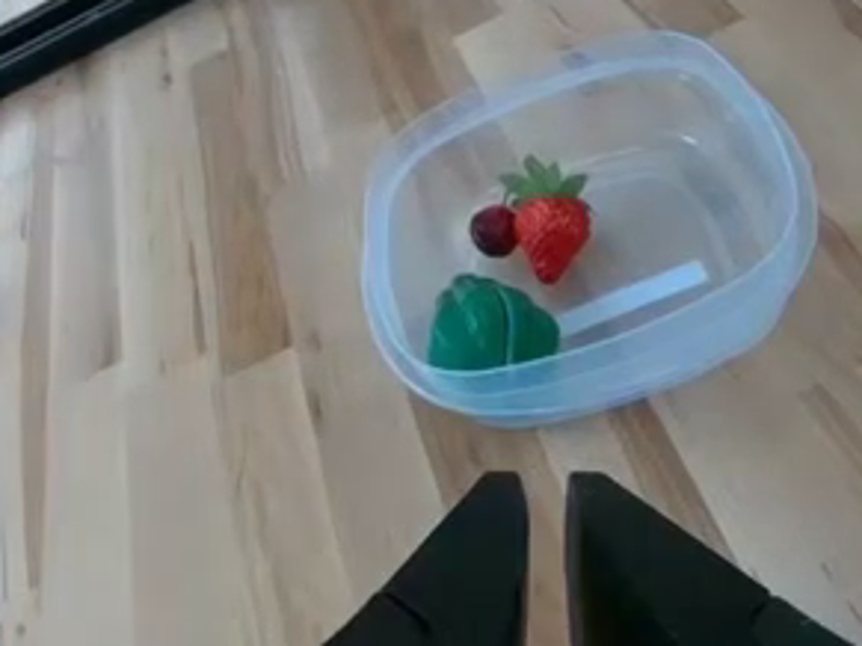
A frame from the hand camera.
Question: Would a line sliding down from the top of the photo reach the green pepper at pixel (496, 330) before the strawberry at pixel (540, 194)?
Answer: no

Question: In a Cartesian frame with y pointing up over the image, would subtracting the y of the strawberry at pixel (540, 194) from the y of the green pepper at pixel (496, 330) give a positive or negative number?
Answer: negative

